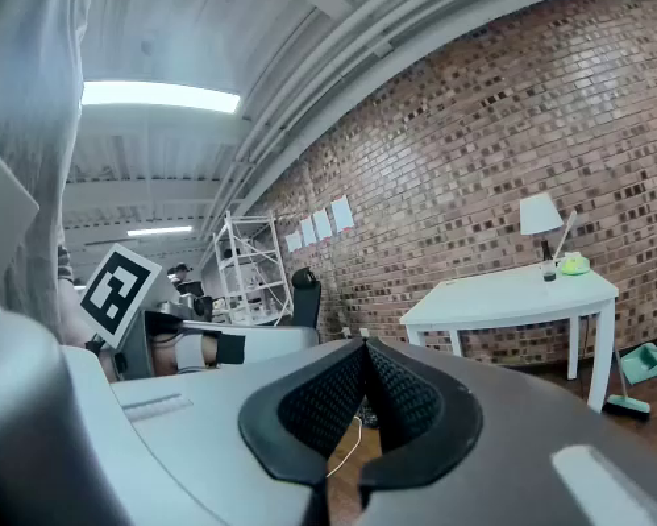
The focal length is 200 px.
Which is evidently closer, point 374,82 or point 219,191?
point 374,82

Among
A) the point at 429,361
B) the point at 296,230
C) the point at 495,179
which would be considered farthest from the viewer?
the point at 296,230

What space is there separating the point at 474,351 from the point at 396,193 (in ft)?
4.116

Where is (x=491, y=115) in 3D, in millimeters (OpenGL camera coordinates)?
(932, 862, -729)

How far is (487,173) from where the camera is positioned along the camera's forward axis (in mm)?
845

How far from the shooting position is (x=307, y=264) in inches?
88.98

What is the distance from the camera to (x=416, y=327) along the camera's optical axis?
76.5 centimetres

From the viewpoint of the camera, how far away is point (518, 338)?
85.8 cm

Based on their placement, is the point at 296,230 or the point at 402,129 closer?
the point at 402,129

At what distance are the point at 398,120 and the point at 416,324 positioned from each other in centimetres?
139.1

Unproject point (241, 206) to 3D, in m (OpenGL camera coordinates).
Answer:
(-1.632, 1.012, -3.531)

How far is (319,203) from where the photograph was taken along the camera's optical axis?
1.959m

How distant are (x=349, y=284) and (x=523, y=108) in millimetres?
1850

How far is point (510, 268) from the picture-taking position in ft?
2.798

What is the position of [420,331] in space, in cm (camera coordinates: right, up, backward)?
(38.2, -30.1, -77.2)

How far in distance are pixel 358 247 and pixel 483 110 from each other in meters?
1.368

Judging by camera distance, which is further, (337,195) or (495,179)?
(337,195)

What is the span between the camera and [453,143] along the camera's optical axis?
94.8 centimetres

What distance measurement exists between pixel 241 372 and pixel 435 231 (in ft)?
4.362

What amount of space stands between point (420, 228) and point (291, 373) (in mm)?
1351

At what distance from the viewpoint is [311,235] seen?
6.979 feet

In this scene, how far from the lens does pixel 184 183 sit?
9.541ft

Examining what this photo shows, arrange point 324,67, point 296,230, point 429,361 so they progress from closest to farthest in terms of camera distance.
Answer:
point 429,361
point 324,67
point 296,230
